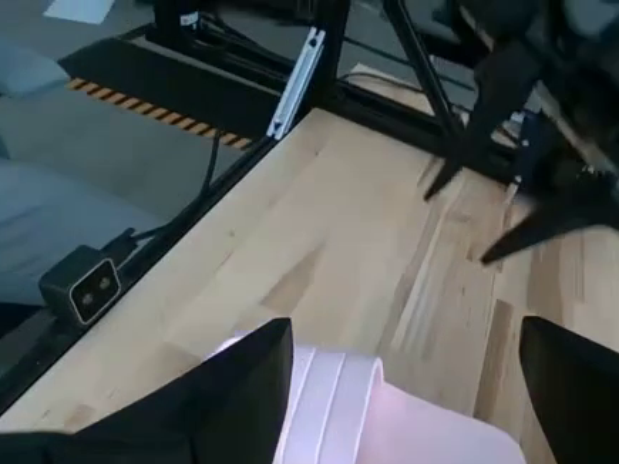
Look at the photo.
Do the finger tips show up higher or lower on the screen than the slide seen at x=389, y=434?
Higher
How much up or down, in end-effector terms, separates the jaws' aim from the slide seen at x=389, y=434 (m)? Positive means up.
-0.184
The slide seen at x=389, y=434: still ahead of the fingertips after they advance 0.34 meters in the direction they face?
Nope
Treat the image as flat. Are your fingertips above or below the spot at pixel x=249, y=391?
Above
